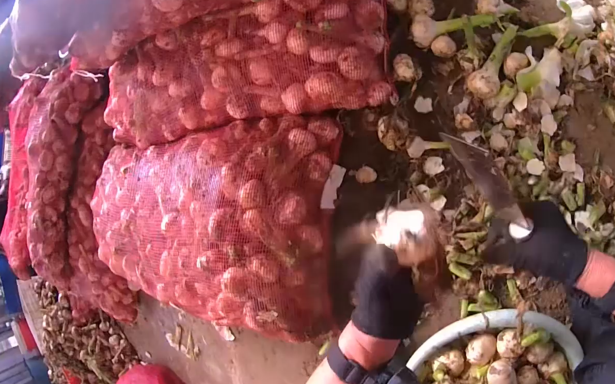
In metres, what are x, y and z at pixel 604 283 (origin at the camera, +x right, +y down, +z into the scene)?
(0.275, 0.086, 0.190)

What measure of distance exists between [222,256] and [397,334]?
0.997ft

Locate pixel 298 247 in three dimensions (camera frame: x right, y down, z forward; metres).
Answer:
(-0.014, 0.084, 0.476)

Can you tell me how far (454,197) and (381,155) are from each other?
0.146 metres

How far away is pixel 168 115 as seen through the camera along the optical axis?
0.574 meters

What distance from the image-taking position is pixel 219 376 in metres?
0.749

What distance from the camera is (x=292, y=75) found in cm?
48.5

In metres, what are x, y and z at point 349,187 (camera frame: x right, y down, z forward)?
(0.076, -0.009, 0.563)

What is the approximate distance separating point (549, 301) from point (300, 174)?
48.6cm

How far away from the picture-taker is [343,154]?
0.575m

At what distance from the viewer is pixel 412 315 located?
269mm

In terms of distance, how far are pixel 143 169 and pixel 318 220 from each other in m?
0.386

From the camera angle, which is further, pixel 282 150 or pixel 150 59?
pixel 150 59

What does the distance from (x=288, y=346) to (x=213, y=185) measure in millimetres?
390

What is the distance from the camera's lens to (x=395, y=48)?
509 millimetres

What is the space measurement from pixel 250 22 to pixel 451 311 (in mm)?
615

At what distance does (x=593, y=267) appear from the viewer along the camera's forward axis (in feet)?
0.661

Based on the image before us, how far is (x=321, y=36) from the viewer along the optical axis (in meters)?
0.441

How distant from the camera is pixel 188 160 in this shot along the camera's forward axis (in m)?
0.541
